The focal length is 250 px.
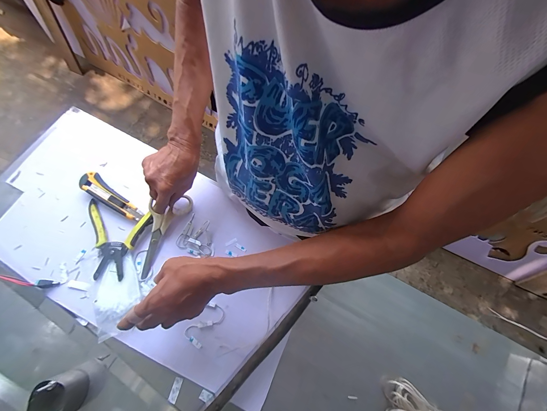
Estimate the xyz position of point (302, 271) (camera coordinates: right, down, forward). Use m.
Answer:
(0.036, 0.082, 0.308)

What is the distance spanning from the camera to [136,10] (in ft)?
3.563

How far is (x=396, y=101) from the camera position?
0.590 ft

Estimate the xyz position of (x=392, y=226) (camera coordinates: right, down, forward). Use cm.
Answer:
(13.0, 2.3, 27.2)

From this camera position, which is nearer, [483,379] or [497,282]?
[483,379]

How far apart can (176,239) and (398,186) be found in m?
0.405

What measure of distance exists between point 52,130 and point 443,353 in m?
0.949

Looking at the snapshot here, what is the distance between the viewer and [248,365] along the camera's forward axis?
1.329ft

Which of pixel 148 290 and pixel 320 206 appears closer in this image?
pixel 320 206

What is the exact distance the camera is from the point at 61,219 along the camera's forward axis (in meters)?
0.507

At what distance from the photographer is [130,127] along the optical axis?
4.779 feet

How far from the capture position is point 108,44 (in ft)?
4.474

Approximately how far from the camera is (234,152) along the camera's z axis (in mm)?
326

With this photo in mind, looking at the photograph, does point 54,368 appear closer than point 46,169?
Yes

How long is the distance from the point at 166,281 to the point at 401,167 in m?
0.325

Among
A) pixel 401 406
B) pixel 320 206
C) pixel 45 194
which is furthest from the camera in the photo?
pixel 45 194

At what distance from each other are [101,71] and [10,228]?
152.2 cm

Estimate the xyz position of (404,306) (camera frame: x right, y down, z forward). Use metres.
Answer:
(0.249, 0.192, 0.470)

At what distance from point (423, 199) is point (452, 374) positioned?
420mm

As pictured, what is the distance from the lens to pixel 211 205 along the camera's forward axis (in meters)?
0.511

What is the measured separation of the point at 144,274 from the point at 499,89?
0.539 meters

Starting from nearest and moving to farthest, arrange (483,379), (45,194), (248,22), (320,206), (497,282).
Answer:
(248,22), (320,206), (483,379), (45,194), (497,282)

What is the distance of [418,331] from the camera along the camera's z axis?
0.461m
